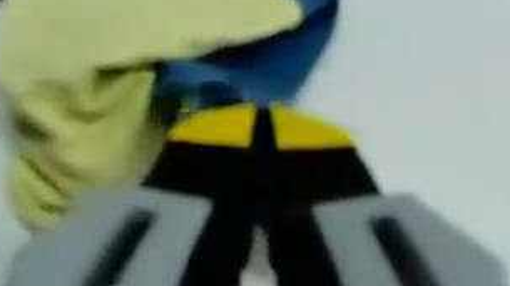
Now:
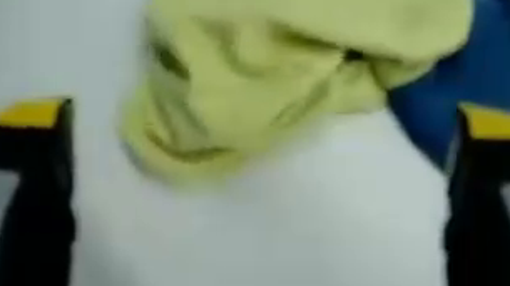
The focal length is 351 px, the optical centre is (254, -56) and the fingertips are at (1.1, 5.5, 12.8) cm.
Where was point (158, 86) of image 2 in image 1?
[27, 154]
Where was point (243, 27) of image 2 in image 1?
[82, 80]
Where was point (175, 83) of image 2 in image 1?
[38, 146]
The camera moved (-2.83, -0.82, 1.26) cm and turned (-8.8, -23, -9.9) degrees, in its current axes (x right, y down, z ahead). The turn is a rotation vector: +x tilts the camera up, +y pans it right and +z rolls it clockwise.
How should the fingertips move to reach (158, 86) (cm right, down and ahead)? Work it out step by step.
In image 1: (27, 154)
Lens distortion: too large to triangulate
Estimated depth ≈ 21.5 cm
Right of the camera ≈ -6.5 cm
Down from the camera ≈ 9.5 cm
From the fingertips = (right, down, depth) - fingertips = (-6.5, 9.5, 21.5) - (1.1, 5.5, 12.8) = (-7.6, 4.0, 8.7) cm
Would the fingertips close on that exact spot? no
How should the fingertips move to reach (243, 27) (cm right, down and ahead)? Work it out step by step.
In image 1: (82, 80)
Lens distortion: too large to triangulate
Estimated depth ≈ 18.8 cm
Right of the camera = (x - centre x) · depth / focal length = (243 - 254) · 18.8 / 351 = -0.6 cm
Down from the camera = (y - centre y) · depth / focal length = (27 - (-56)) · 18.8 / 351 = 4.4 cm
From the fingertips = (right, down, depth) - fingertips = (-0.6, 4.4, 18.8) - (1.1, 5.5, 12.8) = (-1.7, -1.1, 6.0) cm
Would the fingertips close on that exact spot? no
